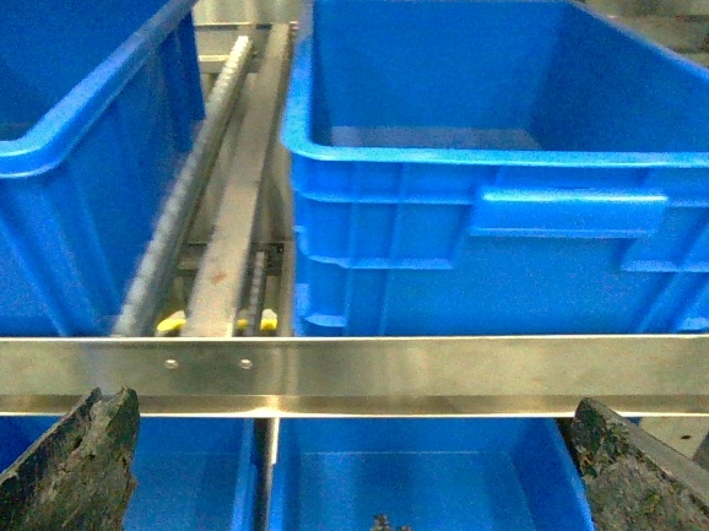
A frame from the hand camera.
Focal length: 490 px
From fingertips to the blue box at (x=508, y=201), what's the distance?
~22.2 cm

From this vantage point, how far off is the deep bin at (x=64, y=109)?
~30.7 cm

Before approaching the deep bin at (x=64, y=109), how far must I move horizontally and vertically to be lined up?
16.9 cm left and 2.0 cm up

